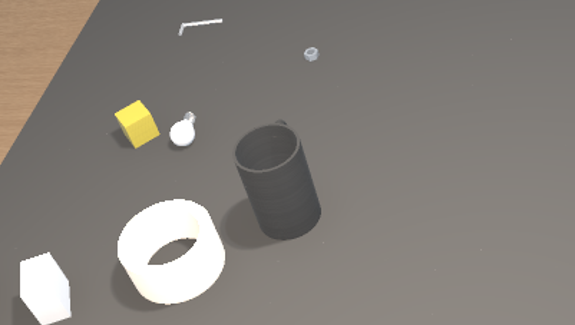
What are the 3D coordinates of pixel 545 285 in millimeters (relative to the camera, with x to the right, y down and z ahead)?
(240, 115, 821)

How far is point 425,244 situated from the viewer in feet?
2.92

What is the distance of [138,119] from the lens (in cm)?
108.3

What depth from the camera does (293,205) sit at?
90.3 cm

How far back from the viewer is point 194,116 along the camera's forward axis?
3.584ft

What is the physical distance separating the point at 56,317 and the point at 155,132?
28.0 cm

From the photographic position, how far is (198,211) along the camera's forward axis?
3.046ft

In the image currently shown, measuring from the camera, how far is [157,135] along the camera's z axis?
1.11 meters

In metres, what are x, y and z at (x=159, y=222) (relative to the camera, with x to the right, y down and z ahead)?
(-0.137, 0.065, 0.951)

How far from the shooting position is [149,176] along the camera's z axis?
1.06 m

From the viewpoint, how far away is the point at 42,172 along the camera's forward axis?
1.11 metres

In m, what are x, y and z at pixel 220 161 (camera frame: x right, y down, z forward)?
(-0.079, -0.002, 1.049)

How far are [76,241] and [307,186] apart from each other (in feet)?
0.94

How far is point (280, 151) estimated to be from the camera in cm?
93.6

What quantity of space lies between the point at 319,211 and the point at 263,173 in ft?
0.34
